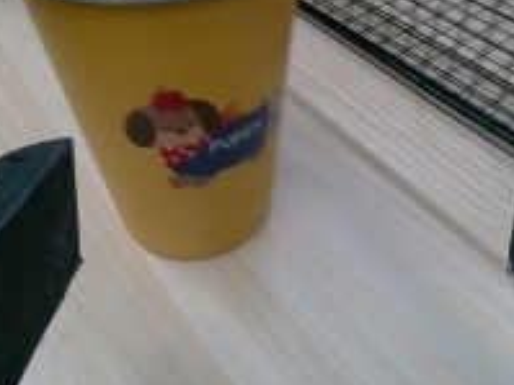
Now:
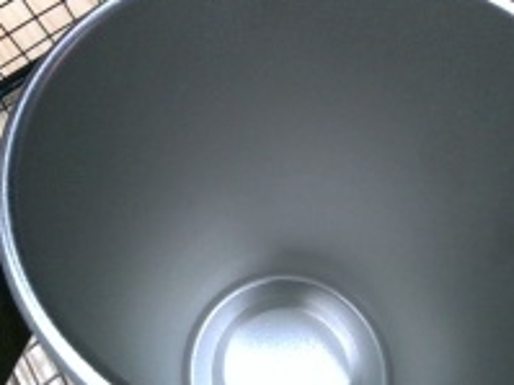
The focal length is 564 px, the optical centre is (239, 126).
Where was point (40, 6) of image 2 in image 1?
out of view
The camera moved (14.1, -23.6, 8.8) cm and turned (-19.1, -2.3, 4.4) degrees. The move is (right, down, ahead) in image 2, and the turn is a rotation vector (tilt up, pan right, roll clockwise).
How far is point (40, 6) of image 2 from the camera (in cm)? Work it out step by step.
Match in image 1: out of view, so can't triangulate
Estimated depth: about 26.7 cm
